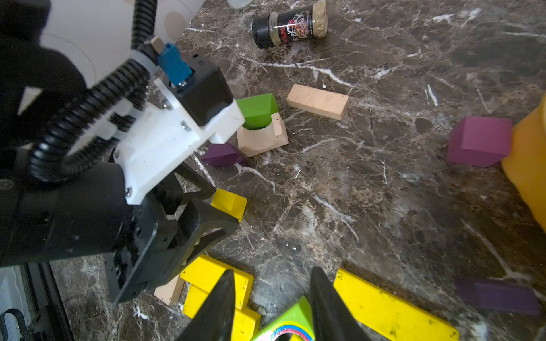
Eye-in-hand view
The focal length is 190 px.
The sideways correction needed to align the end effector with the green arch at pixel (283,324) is 1.0 cm to the right.
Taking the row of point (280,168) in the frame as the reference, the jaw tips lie below it.
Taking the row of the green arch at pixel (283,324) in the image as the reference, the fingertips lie above it.
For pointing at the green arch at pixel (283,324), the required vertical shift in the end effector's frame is down.
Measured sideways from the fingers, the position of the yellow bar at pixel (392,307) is 10.0 cm to the right.
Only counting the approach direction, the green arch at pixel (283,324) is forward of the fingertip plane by 3.1 cm.
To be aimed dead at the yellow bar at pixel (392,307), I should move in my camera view down.
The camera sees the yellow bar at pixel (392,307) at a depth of 15.9 cm.
